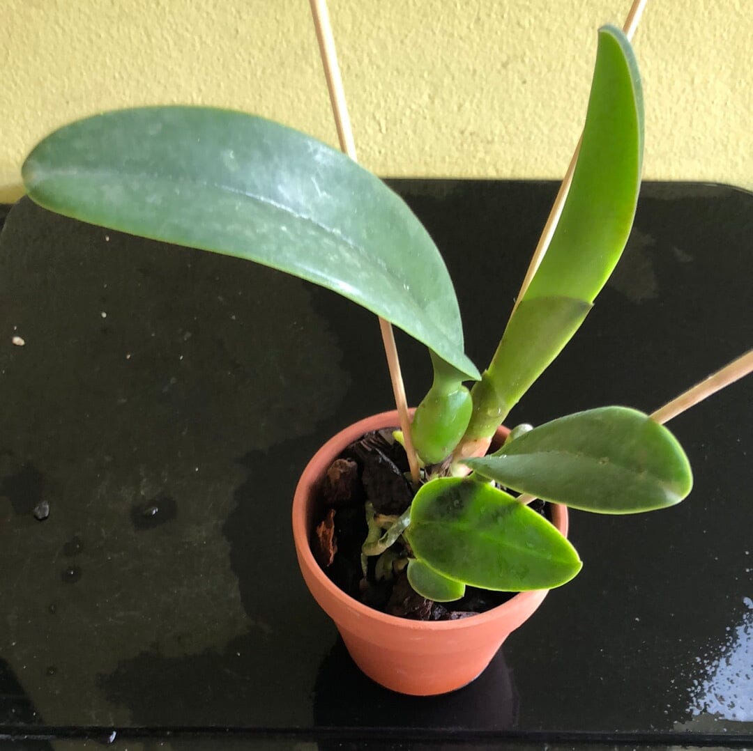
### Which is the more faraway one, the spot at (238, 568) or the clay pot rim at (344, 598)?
The spot at (238, 568)

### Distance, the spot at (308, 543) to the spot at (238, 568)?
8.2 cm

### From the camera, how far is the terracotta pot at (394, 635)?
35.2 cm

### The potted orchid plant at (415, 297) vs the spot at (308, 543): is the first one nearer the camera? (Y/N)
Y

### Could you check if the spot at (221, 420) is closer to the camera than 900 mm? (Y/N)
Y

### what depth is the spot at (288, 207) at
27.8 cm

